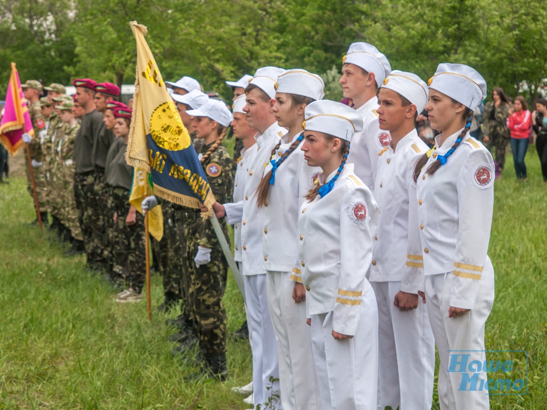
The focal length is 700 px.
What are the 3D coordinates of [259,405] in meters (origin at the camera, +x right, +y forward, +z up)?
(-0.09, 4.35, -1.24)

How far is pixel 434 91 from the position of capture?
373 centimetres

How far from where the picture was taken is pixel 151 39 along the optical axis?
58.5 feet

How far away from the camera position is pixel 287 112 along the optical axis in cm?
424

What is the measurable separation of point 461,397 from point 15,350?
3690mm

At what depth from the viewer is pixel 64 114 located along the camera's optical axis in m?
9.75

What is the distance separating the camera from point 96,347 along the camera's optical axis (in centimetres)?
580

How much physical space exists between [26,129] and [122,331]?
6.40m

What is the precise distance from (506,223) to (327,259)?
22.8 feet

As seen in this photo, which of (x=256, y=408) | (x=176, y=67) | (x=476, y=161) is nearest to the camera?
(x=476, y=161)

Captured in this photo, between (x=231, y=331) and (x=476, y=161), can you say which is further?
(x=231, y=331)

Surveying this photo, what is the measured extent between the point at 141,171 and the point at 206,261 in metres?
1.84

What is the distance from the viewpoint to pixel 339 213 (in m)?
3.58

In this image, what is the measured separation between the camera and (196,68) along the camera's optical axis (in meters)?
21.3

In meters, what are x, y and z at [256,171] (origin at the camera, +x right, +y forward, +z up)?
(-0.11, 4.63, 0.22)

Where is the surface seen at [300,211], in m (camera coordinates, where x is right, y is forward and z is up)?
(0.14, 3.78, -0.04)

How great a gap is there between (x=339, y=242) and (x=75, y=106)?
21.6ft

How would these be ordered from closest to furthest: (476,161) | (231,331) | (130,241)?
1. (476,161)
2. (231,331)
3. (130,241)

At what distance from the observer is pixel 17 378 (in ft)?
17.0

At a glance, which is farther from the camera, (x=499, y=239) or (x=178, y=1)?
(x=178, y=1)

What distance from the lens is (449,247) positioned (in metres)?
3.64

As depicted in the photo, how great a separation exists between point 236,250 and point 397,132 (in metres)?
1.69

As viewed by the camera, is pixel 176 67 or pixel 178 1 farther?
pixel 176 67
